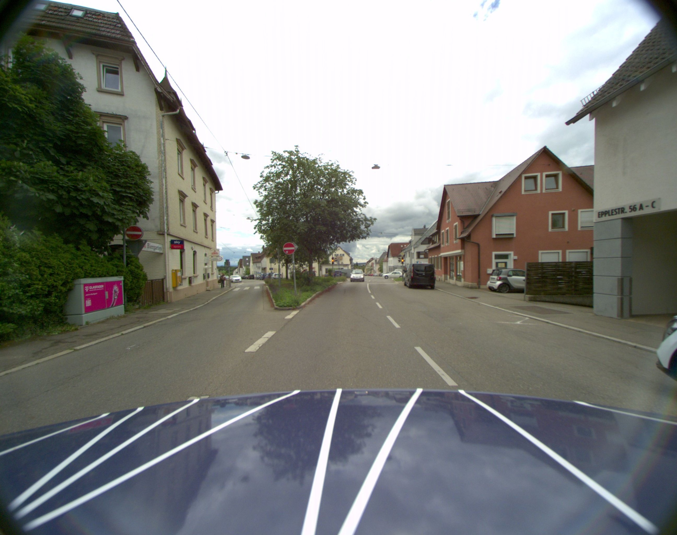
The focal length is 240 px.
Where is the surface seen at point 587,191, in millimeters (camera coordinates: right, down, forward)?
(16651, -5299, 16017)

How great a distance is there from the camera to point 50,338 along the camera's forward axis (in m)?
6.55

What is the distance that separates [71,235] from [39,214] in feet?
3.97

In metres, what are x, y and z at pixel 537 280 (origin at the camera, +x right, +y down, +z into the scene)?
(8.92, 0.47, 10.74)

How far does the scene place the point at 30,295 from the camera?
6.32m

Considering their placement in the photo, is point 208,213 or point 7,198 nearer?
point 7,198

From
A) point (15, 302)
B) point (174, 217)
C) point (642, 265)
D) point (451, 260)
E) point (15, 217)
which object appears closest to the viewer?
point (15, 302)

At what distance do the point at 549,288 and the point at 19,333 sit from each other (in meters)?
18.5

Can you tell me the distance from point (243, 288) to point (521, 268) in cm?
2530

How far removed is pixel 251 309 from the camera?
1082cm

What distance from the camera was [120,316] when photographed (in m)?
9.23

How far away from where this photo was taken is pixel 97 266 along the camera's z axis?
8497 mm

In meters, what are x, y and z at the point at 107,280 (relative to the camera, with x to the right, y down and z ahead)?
(-8.59, 0.39, 8.79)

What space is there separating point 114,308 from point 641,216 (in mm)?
16874

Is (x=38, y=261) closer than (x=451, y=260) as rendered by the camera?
Yes

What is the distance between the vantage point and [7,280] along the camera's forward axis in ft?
19.3

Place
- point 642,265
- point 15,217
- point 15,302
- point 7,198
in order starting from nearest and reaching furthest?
point 15,302 < point 7,198 < point 642,265 < point 15,217

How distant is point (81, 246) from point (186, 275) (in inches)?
337

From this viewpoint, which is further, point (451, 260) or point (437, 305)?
point (451, 260)

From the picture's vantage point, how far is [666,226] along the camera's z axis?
6.96 meters

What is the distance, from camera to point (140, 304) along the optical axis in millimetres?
11155

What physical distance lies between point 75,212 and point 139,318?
419 cm

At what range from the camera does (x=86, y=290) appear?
7.76 meters
